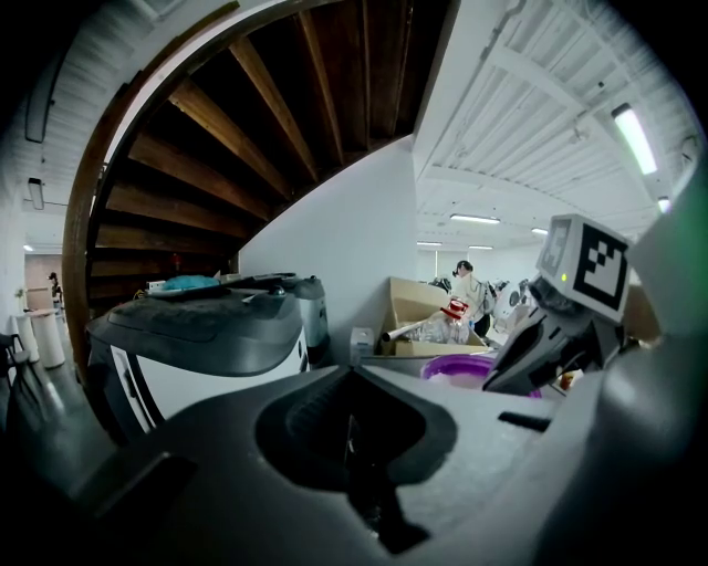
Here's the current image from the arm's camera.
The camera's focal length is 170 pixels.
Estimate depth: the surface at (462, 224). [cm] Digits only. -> 377.5
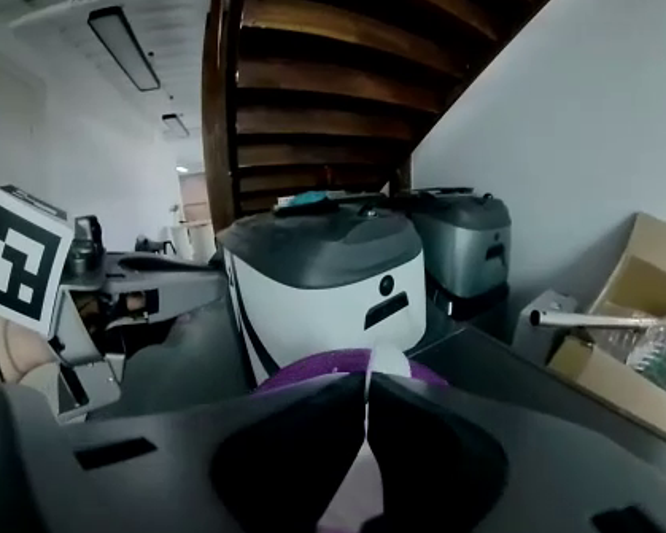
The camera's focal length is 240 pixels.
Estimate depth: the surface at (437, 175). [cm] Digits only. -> 146.6
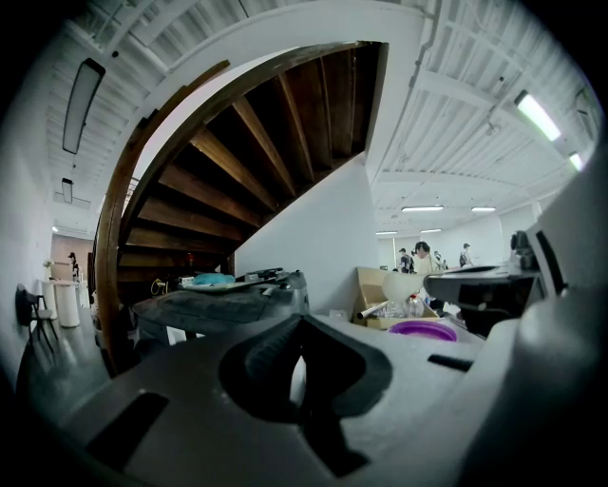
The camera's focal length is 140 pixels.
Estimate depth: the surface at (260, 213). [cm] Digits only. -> 161.6
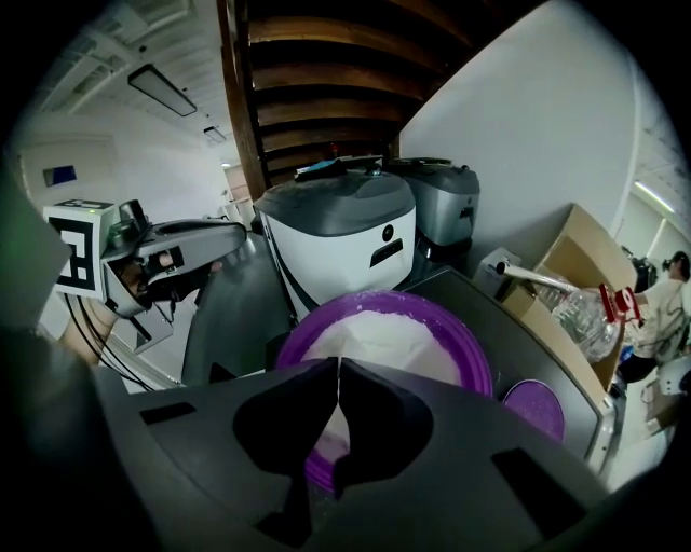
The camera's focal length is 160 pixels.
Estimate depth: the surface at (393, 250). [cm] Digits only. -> 52.2
